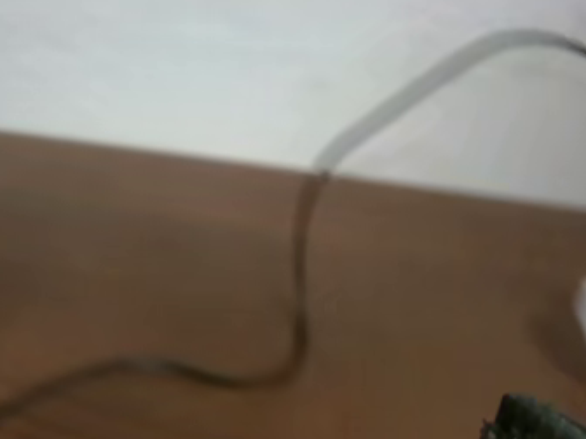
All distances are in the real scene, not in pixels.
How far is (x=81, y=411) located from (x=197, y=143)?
38.6 centimetres

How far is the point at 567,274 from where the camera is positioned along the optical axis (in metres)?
0.491

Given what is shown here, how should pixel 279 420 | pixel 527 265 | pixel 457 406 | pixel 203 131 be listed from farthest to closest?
1. pixel 203 131
2. pixel 527 265
3. pixel 457 406
4. pixel 279 420

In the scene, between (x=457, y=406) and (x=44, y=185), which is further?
(x=44, y=185)

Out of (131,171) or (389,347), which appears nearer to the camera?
(389,347)

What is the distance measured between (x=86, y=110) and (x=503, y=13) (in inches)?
17.75

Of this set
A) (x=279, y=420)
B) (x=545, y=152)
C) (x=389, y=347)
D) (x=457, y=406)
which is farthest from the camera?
(x=545, y=152)

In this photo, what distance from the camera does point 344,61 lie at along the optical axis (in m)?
0.577

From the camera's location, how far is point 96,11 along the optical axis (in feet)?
1.927

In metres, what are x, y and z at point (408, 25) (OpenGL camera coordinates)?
(0.109, 0.186, -0.552)

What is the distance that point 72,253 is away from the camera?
1.465ft

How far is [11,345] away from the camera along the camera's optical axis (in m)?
0.347

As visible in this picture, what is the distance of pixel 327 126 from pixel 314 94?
3.6cm

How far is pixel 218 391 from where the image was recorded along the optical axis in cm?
33.4

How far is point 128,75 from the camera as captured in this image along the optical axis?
616 millimetres

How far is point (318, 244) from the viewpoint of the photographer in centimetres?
49.6

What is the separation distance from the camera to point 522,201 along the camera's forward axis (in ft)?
1.994

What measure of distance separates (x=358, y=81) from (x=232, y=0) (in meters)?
0.151

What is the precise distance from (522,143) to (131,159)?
0.408 m

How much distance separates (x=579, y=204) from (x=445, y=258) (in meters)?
0.203

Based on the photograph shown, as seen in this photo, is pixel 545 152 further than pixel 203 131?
No

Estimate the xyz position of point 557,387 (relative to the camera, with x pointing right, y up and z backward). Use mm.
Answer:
(161, -104, -372)

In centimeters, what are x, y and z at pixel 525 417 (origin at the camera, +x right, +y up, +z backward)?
(3.5, -3.0, -9.1)
